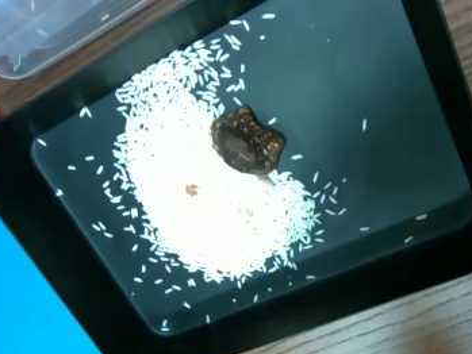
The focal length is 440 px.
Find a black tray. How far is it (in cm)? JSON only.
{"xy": [361, 69], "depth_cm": 24.4}
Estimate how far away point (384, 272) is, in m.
0.283
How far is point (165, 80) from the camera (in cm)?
25.7
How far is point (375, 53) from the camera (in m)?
0.240
